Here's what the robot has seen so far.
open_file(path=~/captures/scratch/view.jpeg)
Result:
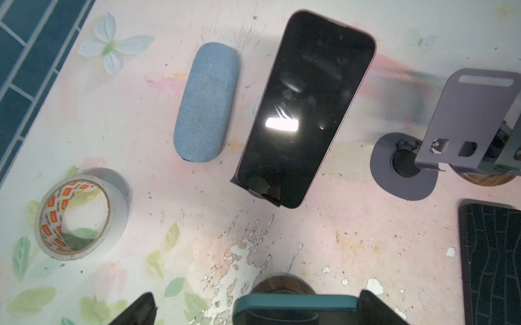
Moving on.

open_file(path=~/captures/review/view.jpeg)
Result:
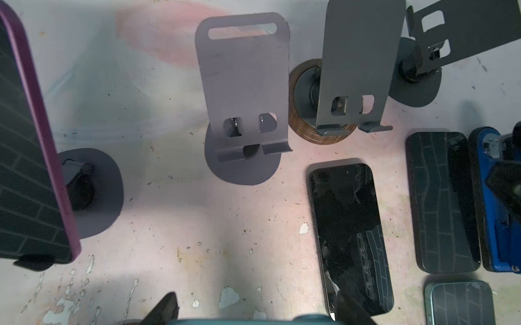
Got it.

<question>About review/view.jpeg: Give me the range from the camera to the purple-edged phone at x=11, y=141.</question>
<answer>Looks like 0.10 m.</answer>
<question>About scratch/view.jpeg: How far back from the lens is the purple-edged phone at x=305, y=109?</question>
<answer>I'd say 0.18 m.</answer>
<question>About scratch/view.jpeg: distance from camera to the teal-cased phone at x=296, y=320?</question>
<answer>Close to 0.10 m.</answer>
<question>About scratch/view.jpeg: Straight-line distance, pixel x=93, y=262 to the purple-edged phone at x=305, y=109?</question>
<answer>Roughly 0.29 m.</answer>
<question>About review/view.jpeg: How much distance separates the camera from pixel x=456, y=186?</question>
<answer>Approximately 0.24 m.</answer>
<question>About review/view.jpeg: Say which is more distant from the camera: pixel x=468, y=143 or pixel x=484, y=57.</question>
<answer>That's pixel x=484, y=57.</answer>
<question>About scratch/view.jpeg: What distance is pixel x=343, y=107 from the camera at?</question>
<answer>The camera is 0.18 m from pixel x=343, y=107.</answer>
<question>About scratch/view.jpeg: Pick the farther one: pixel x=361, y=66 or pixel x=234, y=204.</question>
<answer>pixel x=234, y=204</answer>
